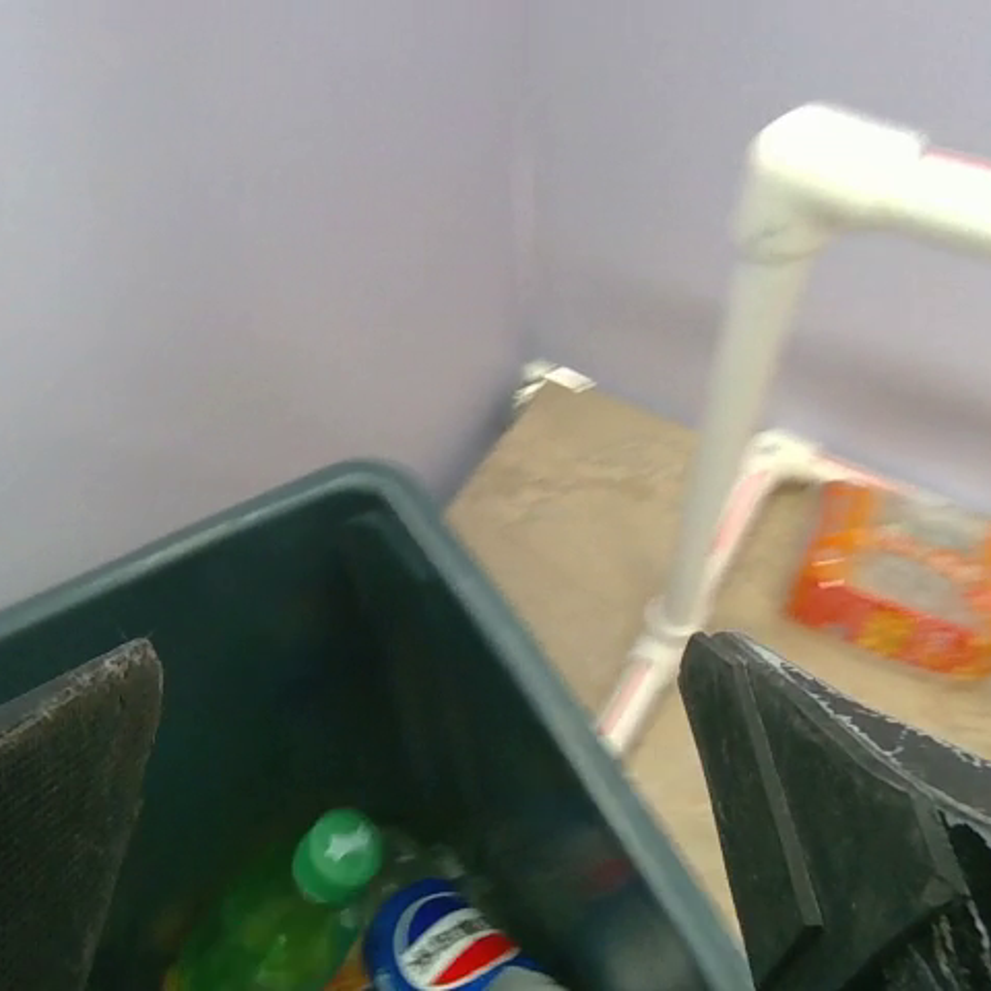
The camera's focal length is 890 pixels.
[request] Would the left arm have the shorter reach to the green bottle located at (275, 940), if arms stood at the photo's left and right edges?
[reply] yes
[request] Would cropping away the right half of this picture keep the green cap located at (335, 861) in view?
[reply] yes
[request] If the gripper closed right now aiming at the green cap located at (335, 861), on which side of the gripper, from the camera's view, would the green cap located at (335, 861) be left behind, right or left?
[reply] left
